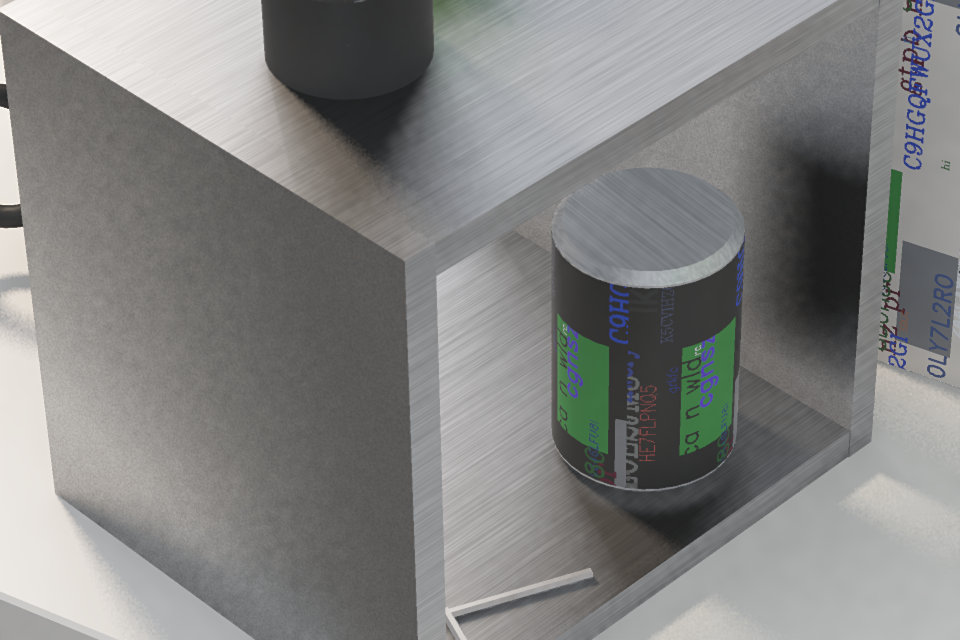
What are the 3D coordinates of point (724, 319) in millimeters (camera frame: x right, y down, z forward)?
(93, 0, 1339)

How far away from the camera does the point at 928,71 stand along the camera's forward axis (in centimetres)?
136.5

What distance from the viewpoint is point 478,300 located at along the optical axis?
147.8 centimetres

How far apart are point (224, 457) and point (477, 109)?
175 millimetres

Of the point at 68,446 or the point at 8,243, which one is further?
the point at 8,243

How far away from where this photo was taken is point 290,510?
4.175ft

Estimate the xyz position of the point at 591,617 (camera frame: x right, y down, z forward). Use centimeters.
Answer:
(4.2, 11.3, 132.8)

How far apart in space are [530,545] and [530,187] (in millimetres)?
225

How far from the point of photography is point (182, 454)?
1.31 metres

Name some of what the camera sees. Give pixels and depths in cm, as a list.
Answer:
- hex key [510,598]: 133.0 cm

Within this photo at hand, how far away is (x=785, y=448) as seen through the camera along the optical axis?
140.0cm

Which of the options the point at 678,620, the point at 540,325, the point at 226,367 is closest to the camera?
the point at 226,367

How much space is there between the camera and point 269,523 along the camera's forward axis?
128.8cm

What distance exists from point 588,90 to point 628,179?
0.472 ft

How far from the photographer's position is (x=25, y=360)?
4.832ft

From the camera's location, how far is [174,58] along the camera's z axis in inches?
48.68

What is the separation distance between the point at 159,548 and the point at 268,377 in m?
0.15

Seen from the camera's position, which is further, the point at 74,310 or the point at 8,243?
the point at 8,243
